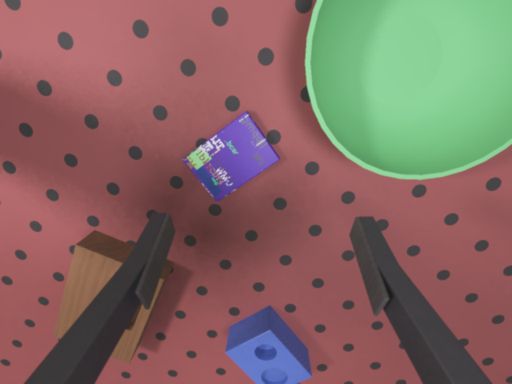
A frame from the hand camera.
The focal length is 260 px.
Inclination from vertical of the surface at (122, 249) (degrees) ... 0°
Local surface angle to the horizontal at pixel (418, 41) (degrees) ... 0°
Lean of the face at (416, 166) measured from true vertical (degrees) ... 16°
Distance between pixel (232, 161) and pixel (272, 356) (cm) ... 20.0 centimetres
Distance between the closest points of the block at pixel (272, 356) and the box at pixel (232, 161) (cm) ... 13.0 centimetres
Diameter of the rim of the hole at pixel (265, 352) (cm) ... 2.2 centimetres
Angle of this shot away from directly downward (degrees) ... 20°
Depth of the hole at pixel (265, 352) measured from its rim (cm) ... 1.2 centimetres
